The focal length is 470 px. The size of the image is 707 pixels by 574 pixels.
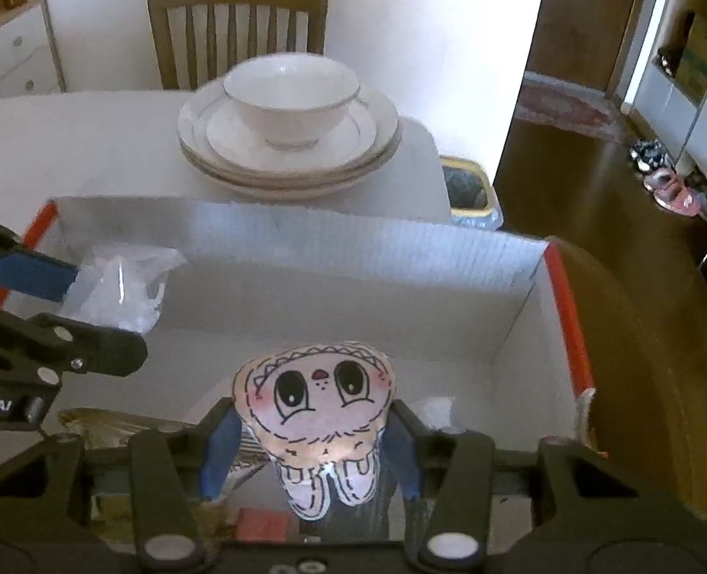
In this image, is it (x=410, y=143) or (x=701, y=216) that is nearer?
(x=410, y=143)

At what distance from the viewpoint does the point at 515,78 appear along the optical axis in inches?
43.01

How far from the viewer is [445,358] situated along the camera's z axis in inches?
12.05

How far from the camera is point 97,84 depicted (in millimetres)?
1163

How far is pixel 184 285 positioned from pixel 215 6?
3.293 ft

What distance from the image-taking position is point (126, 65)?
111.9cm

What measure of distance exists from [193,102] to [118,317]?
316mm

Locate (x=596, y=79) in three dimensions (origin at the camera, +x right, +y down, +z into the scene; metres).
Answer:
(1.525, -1.280, 2.500)

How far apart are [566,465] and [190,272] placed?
233mm

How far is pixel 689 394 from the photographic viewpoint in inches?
46.99

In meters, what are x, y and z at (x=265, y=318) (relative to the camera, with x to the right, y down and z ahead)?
(-0.054, 0.019, 0.291)

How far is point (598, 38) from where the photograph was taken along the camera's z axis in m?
2.29

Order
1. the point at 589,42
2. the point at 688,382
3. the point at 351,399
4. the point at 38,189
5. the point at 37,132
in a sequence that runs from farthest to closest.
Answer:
1. the point at 589,42
2. the point at 688,382
3. the point at 37,132
4. the point at 38,189
5. the point at 351,399

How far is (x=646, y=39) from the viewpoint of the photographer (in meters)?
2.09

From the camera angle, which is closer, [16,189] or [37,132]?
[16,189]

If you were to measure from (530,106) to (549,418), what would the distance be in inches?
96.06

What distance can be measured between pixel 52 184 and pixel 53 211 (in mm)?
230

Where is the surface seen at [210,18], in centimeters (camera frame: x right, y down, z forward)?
(-33.5, -65.8, 99.7)

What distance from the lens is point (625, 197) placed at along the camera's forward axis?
6.058 feet

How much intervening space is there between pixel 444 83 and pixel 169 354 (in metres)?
1.07

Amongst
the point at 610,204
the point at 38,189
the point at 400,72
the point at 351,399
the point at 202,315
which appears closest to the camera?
the point at 351,399

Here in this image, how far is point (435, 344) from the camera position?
0.983 feet
